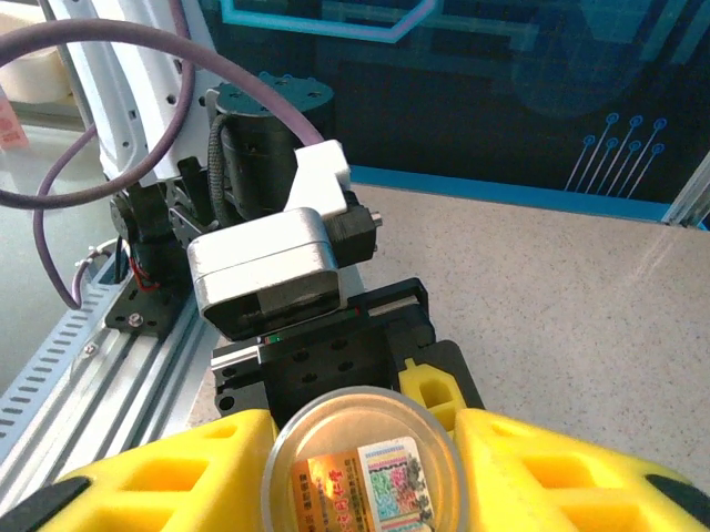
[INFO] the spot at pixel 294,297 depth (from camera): 13.5 cm.
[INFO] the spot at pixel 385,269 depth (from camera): 56.4 cm.
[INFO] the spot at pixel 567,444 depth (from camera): 7.1 cm.
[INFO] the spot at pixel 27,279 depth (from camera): 49.9 cm.
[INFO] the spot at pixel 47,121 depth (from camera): 73.8 cm.
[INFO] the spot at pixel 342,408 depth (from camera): 8.1 cm.
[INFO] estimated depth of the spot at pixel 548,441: 7.3 cm.
